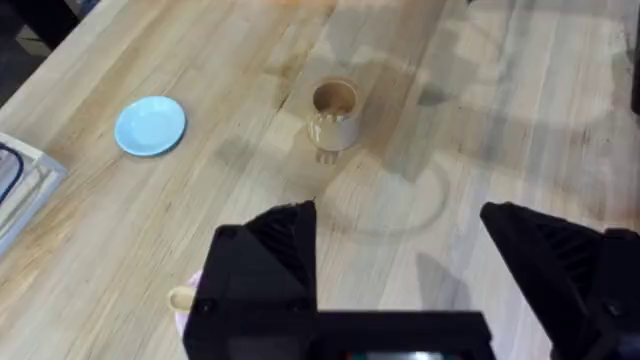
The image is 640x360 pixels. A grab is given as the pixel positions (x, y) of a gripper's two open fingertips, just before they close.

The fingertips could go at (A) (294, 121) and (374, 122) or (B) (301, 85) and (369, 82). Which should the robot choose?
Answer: A

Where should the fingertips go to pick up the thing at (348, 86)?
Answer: [[298, 114], [370, 116]]

